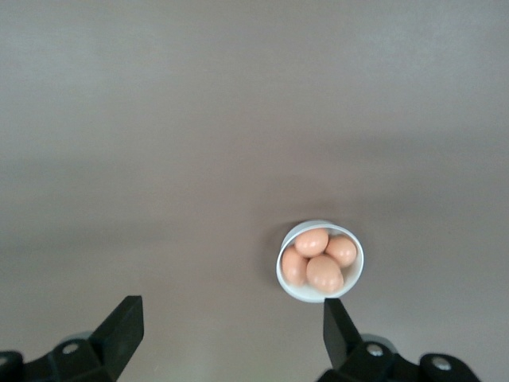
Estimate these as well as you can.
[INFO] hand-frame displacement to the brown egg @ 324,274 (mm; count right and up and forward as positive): [98, -70, 217]
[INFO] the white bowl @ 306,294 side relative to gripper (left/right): right
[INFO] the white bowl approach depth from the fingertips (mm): 254
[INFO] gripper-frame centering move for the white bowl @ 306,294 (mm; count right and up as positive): [83, -113]
